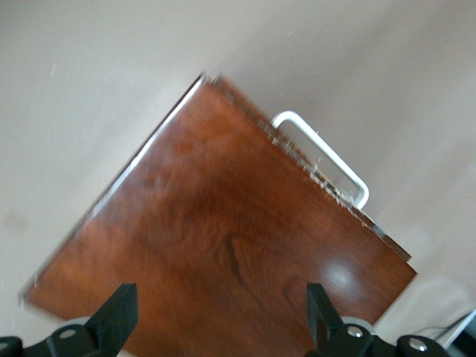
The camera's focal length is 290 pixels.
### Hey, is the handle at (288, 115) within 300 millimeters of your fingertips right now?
no

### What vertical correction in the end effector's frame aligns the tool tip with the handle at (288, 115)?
up by 145 millimeters

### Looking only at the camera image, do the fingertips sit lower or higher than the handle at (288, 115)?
lower

